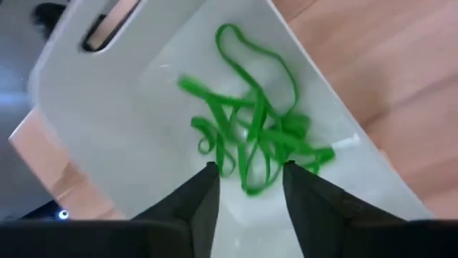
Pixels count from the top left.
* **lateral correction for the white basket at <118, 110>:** left
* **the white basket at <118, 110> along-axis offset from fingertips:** 7 centimeters
